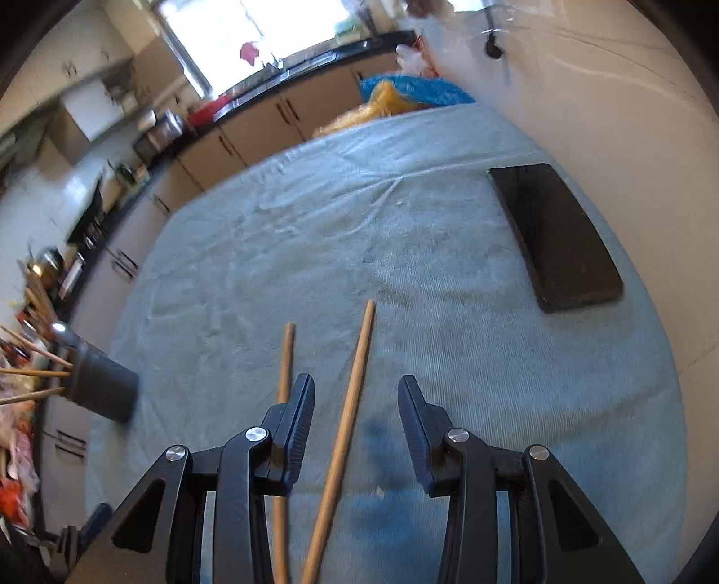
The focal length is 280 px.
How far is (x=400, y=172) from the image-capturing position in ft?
0.928

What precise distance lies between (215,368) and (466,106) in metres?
0.520

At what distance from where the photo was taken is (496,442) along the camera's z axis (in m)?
0.128

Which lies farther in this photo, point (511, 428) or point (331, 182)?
point (331, 182)

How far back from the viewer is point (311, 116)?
1.112 metres

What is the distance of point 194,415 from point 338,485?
0.152m

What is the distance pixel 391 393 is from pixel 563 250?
167 millimetres

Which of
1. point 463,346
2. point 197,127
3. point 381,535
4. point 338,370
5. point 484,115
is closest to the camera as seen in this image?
point 381,535

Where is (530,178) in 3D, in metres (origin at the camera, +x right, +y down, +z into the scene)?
(0.171, -0.128, 0.205)

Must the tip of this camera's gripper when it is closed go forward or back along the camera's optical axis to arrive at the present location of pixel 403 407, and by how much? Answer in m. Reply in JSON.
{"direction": "back", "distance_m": 0.024}

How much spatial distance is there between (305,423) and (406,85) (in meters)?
0.854

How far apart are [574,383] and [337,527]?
0.551 ft

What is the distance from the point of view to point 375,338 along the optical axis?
7.51 inches

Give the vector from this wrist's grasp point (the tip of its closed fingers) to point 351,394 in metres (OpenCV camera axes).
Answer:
(-0.003, 0.017, 0.042)

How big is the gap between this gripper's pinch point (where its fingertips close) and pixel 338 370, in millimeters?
59

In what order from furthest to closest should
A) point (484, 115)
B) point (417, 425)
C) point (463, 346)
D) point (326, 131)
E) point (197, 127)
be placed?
point (197, 127) > point (326, 131) > point (484, 115) > point (463, 346) > point (417, 425)

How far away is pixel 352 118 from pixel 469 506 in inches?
33.08

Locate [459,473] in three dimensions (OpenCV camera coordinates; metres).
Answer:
(0.030, 0.046, 0.065)

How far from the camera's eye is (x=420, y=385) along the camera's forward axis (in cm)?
16.3

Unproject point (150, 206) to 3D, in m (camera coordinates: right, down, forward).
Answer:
(-1.022, -0.520, 1.033)

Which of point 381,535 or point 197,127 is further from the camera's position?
point 197,127

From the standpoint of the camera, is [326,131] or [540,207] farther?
[326,131]

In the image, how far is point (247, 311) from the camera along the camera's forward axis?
250mm

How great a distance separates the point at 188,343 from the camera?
261 mm

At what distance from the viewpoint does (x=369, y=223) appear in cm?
25.4

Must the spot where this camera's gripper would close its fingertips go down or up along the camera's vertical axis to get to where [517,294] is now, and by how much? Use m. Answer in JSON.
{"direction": "up", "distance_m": 0.047}

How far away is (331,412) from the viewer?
173 millimetres
